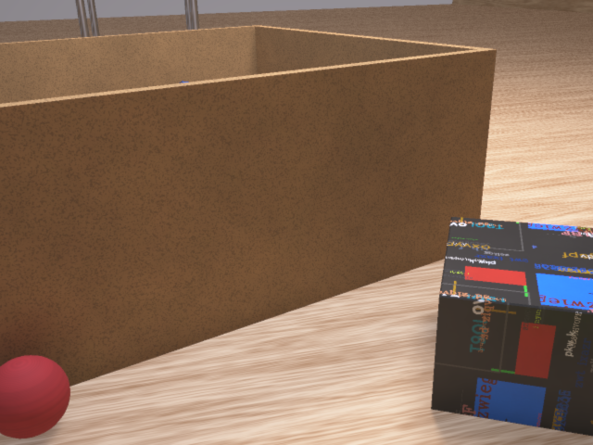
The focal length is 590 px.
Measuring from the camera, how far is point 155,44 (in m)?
0.702

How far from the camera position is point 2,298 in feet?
1.046

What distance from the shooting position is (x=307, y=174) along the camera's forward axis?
398 millimetres

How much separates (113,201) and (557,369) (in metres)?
0.254

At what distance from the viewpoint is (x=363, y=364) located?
0.367 m

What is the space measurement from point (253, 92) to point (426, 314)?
0.650 ft

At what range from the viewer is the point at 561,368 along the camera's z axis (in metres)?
0.294

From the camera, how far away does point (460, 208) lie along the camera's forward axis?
490mm

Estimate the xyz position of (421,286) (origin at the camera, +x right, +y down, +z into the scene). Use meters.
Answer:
(0.097, 0.050, 0.456)

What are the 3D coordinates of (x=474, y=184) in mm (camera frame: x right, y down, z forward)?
(150, -32, 490)

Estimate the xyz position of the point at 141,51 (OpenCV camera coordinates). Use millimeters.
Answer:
(-184, -203, 696)

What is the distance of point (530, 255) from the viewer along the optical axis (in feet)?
1.107

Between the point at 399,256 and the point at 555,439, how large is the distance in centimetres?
19.5

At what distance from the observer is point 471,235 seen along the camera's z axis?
36.5cm

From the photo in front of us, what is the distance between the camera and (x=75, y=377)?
0.356 metres

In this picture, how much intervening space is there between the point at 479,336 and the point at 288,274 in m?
0.155

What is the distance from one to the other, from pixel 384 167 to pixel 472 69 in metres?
0.104

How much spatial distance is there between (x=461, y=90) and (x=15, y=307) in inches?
13.46
